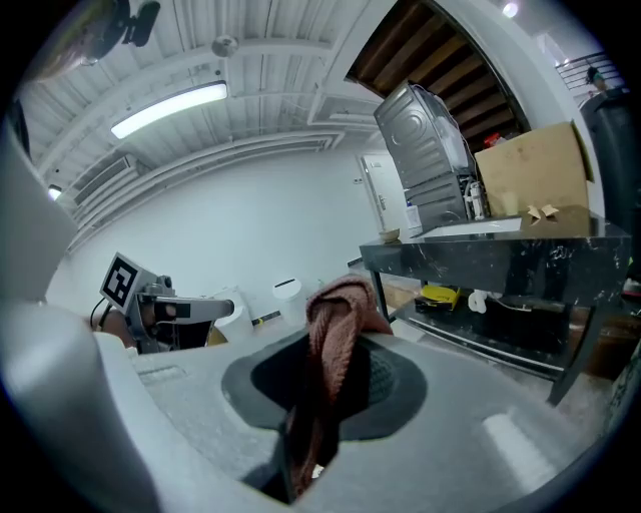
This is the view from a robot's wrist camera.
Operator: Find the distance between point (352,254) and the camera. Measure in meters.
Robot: 2.749 meters, roughly.
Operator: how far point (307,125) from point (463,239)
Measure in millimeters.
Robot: Best guess: 2696 millimeters.
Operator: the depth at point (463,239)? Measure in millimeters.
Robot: Looks like 355 millimeters.
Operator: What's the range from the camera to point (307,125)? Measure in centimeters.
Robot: Close to 202.0 centimeters.
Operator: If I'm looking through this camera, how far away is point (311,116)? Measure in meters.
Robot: Somewhere near 1.656 meters.
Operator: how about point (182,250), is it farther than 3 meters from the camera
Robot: no
